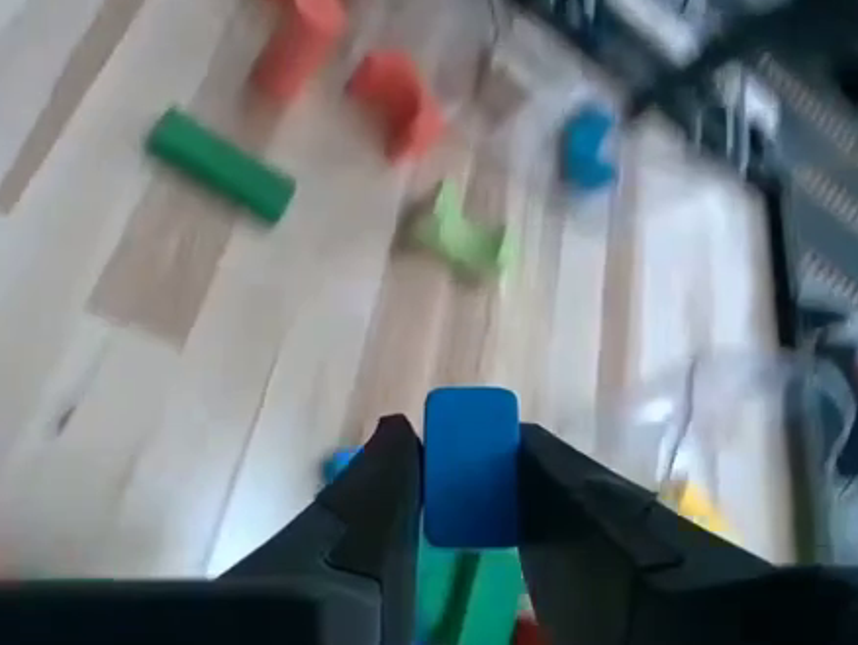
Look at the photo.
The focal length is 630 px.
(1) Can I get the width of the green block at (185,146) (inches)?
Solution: 1.0 inches
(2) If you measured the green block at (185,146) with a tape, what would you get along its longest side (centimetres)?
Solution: 7.4 centimetres
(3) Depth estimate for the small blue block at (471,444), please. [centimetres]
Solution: 9.8 centimetres
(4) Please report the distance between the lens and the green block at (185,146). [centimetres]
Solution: 31.3 centimetres
